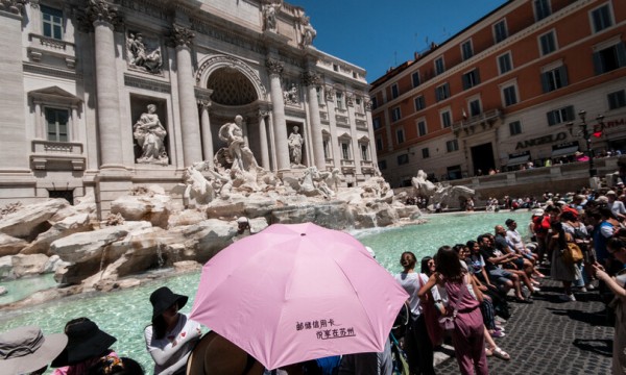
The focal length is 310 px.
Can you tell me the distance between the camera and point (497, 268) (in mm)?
4859

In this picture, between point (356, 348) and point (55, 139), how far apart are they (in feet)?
53.6

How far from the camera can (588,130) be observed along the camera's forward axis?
20.3m

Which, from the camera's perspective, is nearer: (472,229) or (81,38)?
(472,229)

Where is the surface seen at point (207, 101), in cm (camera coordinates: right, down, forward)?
(-608, -494, 1798)

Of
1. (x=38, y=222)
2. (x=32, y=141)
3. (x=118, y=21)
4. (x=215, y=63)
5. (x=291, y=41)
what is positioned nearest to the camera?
(x=38, y=222)

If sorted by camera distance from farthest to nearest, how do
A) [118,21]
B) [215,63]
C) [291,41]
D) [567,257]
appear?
[291,41], [215,63], [118,21], [567,257]

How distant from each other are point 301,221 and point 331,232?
407 inches

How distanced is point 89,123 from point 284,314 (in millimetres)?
16253

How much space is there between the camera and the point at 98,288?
7.11 meters

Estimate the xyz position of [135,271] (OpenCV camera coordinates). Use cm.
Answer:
(-478, 226, 842)

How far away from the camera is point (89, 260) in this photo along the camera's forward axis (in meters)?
7.81

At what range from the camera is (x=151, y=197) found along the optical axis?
40.2 feet

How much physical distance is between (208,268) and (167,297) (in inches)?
12.6

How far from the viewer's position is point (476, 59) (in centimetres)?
2662

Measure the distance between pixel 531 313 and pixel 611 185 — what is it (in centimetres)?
1504

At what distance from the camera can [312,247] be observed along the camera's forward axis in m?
1.83

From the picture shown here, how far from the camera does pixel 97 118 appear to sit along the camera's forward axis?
14.1m

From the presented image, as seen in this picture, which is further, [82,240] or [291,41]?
[291,41]

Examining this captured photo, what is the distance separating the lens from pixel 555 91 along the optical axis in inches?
864

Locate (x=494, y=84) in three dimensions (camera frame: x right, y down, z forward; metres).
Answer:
(14.81, -8.41, 25.64)

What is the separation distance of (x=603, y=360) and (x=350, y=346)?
322cm

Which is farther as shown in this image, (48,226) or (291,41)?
(291,41)
